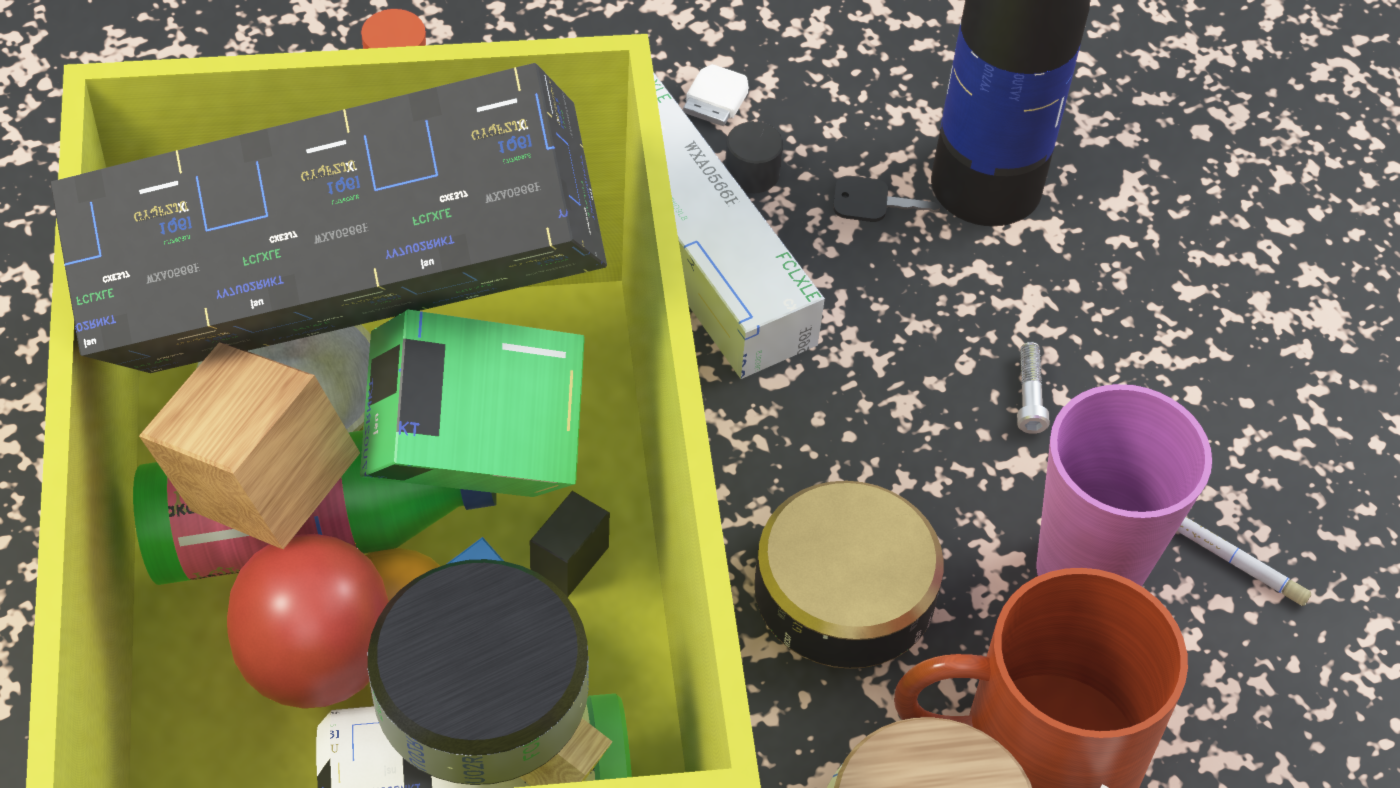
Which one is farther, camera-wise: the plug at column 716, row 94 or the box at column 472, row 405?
The plug is further.
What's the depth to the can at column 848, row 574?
It's 41.3 inches away.
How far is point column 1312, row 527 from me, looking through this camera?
44.0 inches.
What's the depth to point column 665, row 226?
Maybe 38.9 inches.
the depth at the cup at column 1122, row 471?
Maybe 42.3 inches.
